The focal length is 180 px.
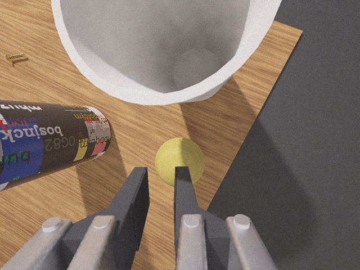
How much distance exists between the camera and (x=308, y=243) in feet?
0.493

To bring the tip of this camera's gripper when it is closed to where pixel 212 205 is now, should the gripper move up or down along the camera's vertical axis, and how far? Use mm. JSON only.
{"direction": "down", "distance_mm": 37}

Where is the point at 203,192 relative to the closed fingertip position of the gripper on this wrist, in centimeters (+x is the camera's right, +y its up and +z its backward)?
(3.1, -2.5, -6.3)

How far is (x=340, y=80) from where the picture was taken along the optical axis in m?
0.133

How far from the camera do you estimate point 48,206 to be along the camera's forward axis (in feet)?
0.657

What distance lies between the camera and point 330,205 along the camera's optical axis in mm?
144

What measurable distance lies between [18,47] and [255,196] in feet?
0.919

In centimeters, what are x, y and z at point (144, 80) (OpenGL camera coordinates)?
(-1.8, 2.7, -8.9)

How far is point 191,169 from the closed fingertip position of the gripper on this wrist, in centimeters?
3.1

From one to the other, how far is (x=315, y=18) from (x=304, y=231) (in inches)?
6.70

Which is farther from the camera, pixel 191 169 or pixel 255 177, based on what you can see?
pixel 255 177

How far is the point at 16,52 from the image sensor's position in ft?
0.614

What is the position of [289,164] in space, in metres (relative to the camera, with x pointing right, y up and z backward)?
(0.091, -0.025, -0.147)

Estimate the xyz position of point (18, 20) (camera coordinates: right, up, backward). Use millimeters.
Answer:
(-167, 118, -182)

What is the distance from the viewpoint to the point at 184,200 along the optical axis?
67 mm

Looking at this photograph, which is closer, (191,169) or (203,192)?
(191,169)

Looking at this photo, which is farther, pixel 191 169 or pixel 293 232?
pixel 293 232

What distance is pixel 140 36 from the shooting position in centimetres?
9.6

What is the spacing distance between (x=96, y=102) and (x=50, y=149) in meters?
0.077

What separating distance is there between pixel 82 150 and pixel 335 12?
0.705 feet

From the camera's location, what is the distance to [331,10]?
0.130 metres

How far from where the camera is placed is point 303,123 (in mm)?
141

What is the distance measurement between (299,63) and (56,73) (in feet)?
0.732

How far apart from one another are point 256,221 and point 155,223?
9.5 centimetres
